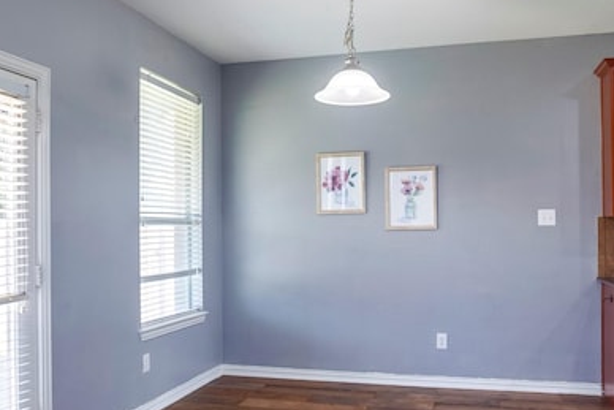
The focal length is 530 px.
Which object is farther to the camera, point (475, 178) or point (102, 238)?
point (475, 178)

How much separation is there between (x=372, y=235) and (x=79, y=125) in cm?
232

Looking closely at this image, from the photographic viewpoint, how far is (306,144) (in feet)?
14.8

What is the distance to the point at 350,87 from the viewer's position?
2.75m

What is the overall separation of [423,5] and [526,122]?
1285 mm

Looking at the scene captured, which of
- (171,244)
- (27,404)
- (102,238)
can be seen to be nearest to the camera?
(27,404)

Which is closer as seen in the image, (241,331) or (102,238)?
(102,238)

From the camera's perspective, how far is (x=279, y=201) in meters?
4.57

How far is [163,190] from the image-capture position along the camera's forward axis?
3913 millimetres

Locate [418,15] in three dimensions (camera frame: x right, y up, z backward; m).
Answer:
(0.75, 1.27, -3.59)

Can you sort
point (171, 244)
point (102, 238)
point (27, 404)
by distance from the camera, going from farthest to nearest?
point (171, 244), point (102, 238), point (27, 404)

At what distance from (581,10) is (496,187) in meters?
1.33

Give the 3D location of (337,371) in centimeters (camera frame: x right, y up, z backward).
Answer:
(26, -138, -437)

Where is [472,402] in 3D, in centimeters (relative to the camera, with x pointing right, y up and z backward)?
(118, -141, -371)

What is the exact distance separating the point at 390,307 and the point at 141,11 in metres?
2.82

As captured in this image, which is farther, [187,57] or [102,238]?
[187,57]

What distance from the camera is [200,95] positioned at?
4396 mm

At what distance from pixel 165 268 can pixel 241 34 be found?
180cm

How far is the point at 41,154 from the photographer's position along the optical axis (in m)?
2.75

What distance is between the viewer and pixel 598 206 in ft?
12.7

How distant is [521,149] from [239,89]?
239cm

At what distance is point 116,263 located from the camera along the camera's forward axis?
3.32 m

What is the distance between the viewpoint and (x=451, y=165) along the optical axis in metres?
4.17
